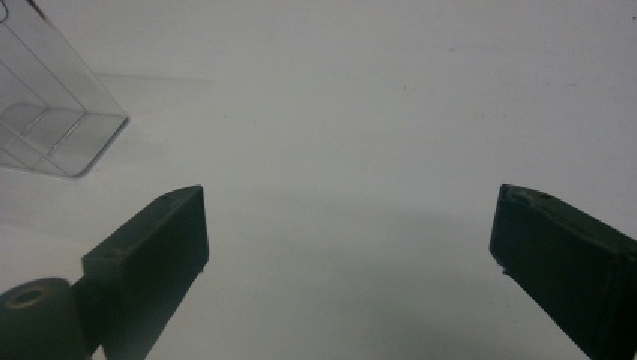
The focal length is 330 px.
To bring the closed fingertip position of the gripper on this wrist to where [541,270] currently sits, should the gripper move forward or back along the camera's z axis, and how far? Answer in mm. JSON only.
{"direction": "back", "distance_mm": 37}

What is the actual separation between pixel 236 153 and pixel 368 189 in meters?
0.083

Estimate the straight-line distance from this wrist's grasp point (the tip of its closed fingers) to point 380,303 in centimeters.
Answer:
5.4

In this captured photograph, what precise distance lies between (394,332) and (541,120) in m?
0.142

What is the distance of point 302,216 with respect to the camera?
16.5 centimetres

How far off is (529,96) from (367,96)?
0.313 ft

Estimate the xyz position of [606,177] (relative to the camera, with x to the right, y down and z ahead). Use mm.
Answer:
(138, -1, 155)

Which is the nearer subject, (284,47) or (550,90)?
(550,90)

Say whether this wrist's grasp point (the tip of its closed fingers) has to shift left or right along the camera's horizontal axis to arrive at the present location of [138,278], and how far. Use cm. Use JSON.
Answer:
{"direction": "left", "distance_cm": 4.4}

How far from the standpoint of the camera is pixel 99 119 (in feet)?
0.685

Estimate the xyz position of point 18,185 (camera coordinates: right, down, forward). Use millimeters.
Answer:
(-191, 4, 207)

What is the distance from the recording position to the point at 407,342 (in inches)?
4.95

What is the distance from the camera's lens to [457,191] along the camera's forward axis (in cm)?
16.1

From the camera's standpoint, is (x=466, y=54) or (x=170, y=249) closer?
(x=170, y=249)

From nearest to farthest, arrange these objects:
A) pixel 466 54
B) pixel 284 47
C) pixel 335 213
1. pixel 335 213
2. pixel 466 54
3. pixel 284 47

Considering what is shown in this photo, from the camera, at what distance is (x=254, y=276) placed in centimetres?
15.0

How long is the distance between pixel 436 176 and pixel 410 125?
0.038 m

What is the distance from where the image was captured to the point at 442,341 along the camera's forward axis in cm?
12.4

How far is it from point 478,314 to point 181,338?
12.3 centimetres

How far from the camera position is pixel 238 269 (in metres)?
0.153

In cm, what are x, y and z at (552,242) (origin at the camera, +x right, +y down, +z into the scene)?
(5.2, 1.4, 7.2)

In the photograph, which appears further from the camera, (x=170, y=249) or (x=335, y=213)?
(x=335, y=213)

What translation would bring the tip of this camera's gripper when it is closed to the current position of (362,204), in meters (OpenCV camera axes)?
(0.014, 0.006, 0.052)

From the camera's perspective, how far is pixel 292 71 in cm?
23.7

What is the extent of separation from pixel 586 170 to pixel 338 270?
13.1 centimetres

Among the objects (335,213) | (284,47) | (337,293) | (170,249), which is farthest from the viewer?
(284,47)

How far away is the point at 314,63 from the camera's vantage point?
239mm
